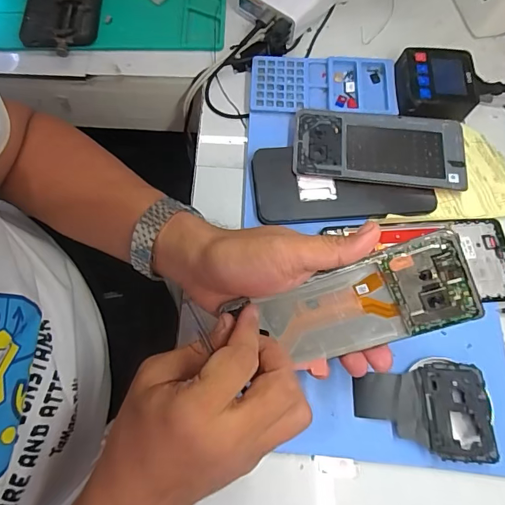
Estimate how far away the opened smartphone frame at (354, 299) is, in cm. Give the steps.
Edges: (259, 330), (467, 261)
True size ~ 15.1 cm
Apparent size = sqrt((467 - 259)**2 + (330 - 261)**2) = 219 px
Focal length ~ 420 px
Depth = focal length * true size / apparent size = 420 * 15.1 / 219 = 29.0 cm
